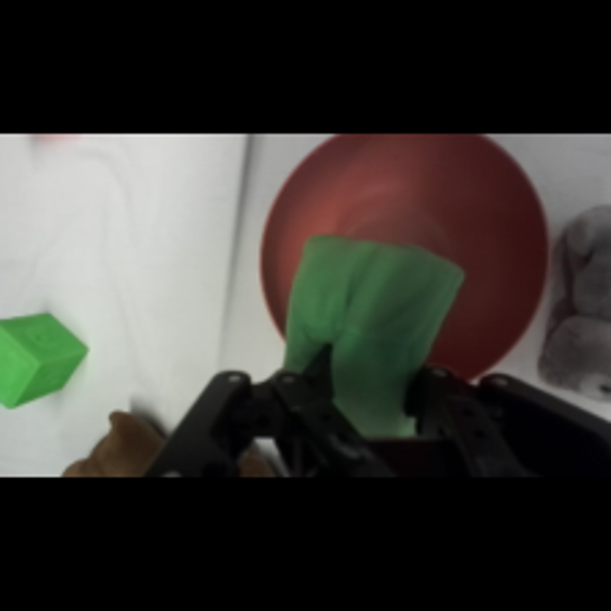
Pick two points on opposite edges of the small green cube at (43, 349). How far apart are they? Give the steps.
Actual size ~ 7.2 cm
Endpoints: (43, 315), (43, 394)
Size in the image = 394 - 315 = 79 px
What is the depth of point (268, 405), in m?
0.110
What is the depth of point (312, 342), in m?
0.141
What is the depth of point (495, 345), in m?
0.204
